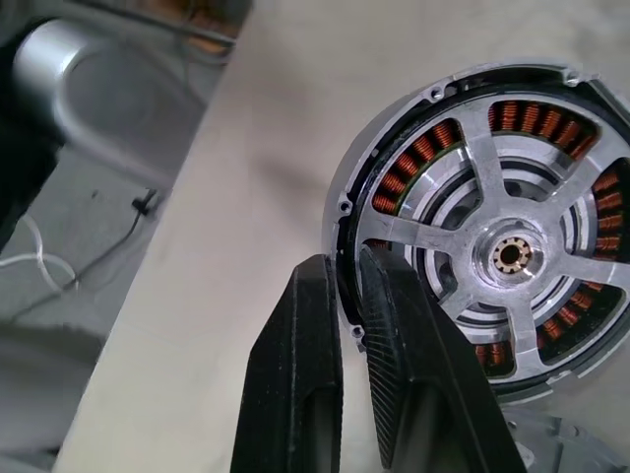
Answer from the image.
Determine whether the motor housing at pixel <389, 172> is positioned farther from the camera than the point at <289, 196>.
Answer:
No
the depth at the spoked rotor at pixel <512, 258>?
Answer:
10.1 cm
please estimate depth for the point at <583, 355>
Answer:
10.8 cm
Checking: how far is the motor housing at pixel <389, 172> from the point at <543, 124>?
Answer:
4.2 cm
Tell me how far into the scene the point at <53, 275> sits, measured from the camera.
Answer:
84.9 cm
